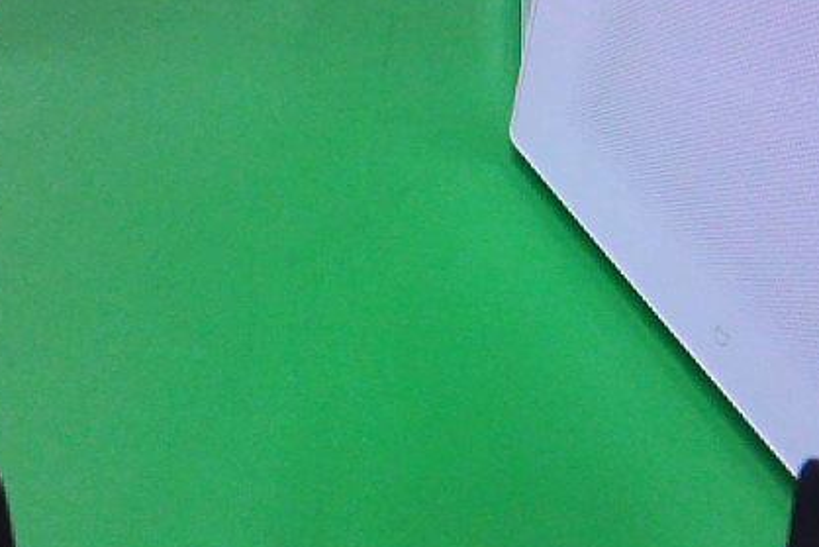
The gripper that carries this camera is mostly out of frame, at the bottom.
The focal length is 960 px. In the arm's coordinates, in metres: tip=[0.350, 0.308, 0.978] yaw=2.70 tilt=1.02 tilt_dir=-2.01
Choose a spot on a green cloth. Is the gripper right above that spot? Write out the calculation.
Green cloth: at (390, 510)
Where the gripper would land: below the picture
Offset right in the picture ≈ 0.001 m
Offset up in the picture ≈ 0.125 m
Picture right, in the arm's axes = (cos(yaw), sin(yaw)) = (cos(2.70), sin(2.70)) = (-0.904, 0.427)
Picture up, in the arm's axes = (-sin(yaw), cos(yaw)) = (-0.427, -0.904)
Move = offset right × picture right + offset up × picture up = 0.001 × (-0.904, 0.427) + 0.125 × (-0.427, -0.904) = (-0.054, -0.113) m
Target = tip + move = (0.350, 0.308) + (-0.054, -0.113) = (0.296, 0.195) m
Length of the move = √((-0.054)² + (-0.113)²) = 0.125 m
Lined up (within 0.02 m)? 0.125 ≥ 0.02, so no
